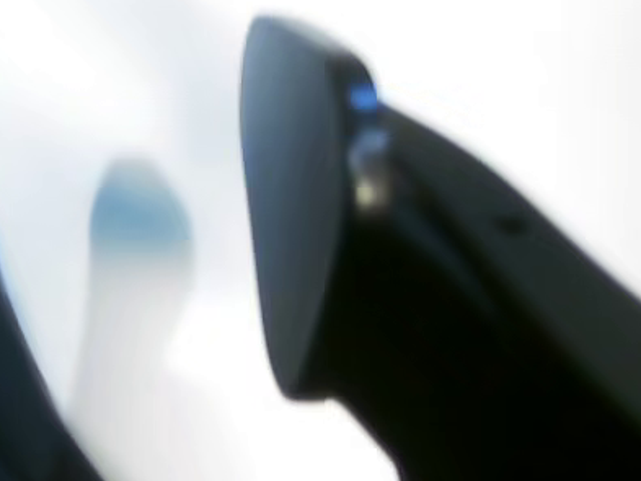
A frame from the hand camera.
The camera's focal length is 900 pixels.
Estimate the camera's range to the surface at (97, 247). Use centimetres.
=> 20.3 centimetres.
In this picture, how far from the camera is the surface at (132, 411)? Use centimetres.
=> 21.0 centimetres.
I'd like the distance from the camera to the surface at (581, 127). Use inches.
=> 8.9 inches.
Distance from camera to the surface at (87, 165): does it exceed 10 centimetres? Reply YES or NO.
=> YES.
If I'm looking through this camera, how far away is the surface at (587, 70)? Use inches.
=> 8.8 inches.
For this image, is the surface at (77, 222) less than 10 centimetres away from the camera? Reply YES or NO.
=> NO.
